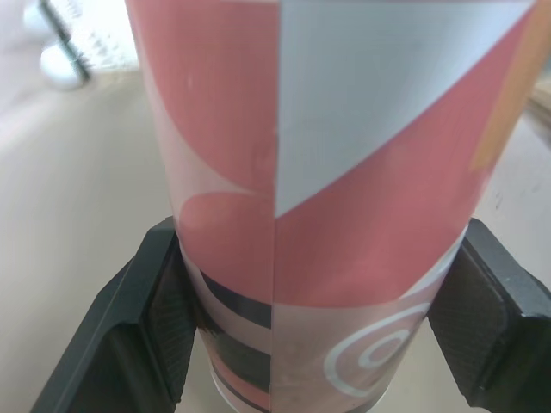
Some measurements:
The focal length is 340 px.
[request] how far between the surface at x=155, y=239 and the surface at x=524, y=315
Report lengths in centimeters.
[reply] 6.8 centimeters
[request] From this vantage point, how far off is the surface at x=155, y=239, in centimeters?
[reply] 7.0 centimeters
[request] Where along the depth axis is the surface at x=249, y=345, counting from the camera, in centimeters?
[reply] 6.2 centimeters
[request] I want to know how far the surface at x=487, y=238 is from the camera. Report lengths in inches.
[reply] 2.7 inches
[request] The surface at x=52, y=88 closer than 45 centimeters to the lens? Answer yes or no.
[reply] Yes
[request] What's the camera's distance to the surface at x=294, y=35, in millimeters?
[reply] 40 millimeters
